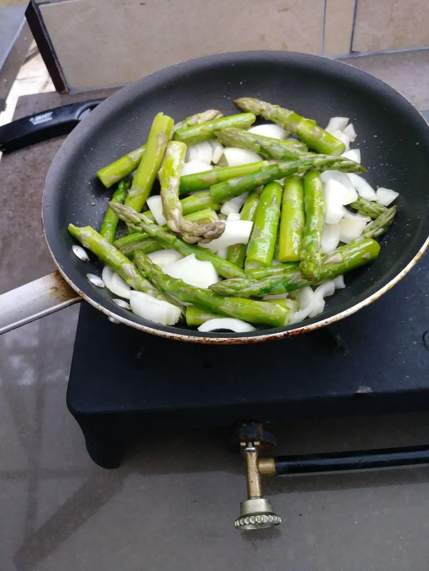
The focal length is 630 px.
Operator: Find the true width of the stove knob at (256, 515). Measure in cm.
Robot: Around 2.8 centimetres, I'd say.
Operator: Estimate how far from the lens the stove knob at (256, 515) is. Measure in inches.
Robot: Its depth is about 16.4 inches.
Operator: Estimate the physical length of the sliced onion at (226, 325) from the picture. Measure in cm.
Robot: 3.8 centimetres end to end.
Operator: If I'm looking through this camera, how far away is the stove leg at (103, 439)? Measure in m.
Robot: Approximately 0.462 metres.
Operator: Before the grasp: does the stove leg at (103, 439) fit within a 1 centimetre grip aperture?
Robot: No
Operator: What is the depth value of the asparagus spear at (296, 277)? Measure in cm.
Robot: Its depth is about 44.0 centimetres.
